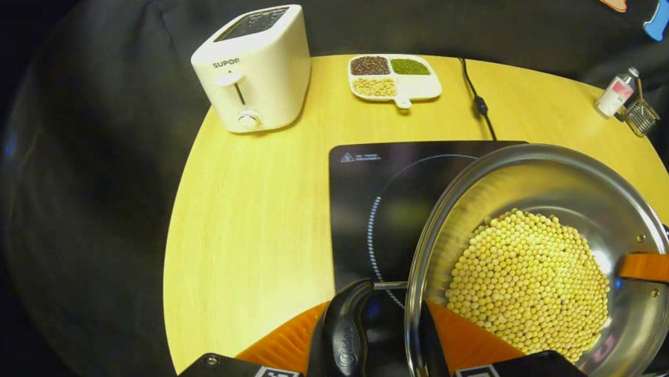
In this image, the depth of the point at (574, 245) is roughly 6.1 in.
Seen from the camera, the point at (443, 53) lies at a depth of 17.1 in.
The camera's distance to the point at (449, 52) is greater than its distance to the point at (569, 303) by 11.9 in.
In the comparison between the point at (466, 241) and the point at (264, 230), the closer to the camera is the point at (466, 241).
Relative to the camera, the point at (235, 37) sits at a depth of 10.9 in.
